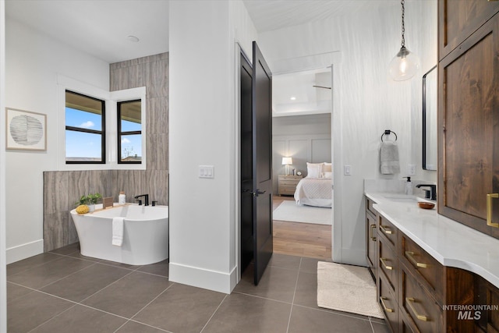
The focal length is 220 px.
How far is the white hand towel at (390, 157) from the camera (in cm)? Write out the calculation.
Opposite edges: (388, 140), (390, 175)
Physical size ≈ 37.2 cm
Size in the image = √((390 − 388)² + (175 − 140)²) = 35 px
Distance = focal length × physical size ÷ size in the image = 220 × 37.2 ÷ 35 = 233.8 cm
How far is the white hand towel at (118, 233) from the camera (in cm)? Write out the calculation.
Opposite edges: (118, 217), (116, 246)
Physical size ≈ 33.6 cm
Size in the image = √((118 − 116)² + (246 − 217)²) = 29 px
Distance = focal length × physical size ÷ size in the image = 220 × 33.6 ÷ 29 = 254.9 cm
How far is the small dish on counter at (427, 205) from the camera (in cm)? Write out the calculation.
Opposite edges: (418, 205), (435, 206)
Physical size ≈ 12.3 cm
Size in the image = √((435 − 418)² + (206 − 205)²) = 17 px
Distance = focal length × physical size ÷ size in the image = 220 × 12.3 ÷ 17 = 159.2 cm
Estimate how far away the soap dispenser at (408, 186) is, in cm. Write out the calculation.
Opposite edges: (409, 176), (409, 195)
Physical size ≈ 19.4 cm
Size in the image = 195 − 176 = 19 px
Distance = focal length × physical size ÷ size in the image = 220 × 19.4 ÷ 19 = 224.6 cm
